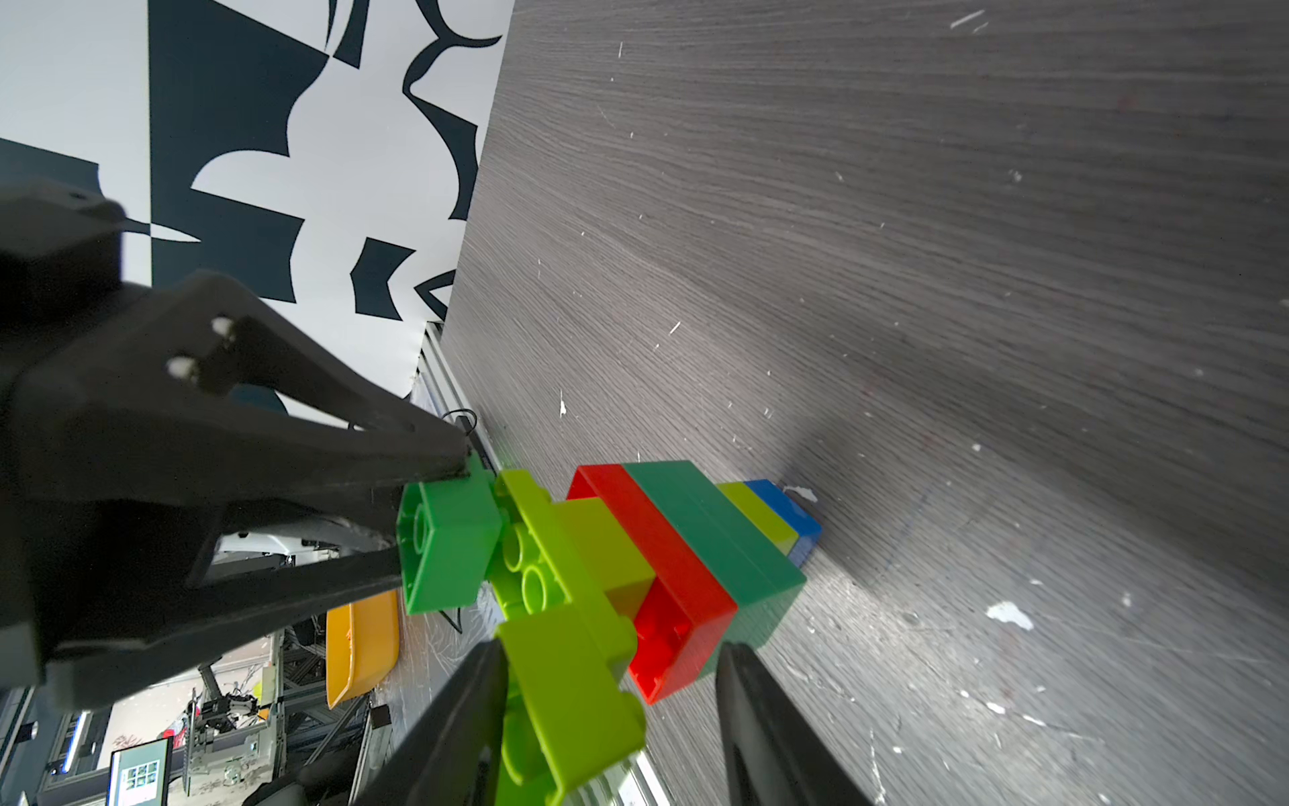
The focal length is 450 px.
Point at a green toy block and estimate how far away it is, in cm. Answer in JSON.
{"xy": [450, 516], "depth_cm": 11.8}
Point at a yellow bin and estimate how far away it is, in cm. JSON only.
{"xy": [356, 667], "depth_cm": 59.9}
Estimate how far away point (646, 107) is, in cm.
30.0
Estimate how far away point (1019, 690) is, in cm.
13.9
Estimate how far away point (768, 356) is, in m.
0.22
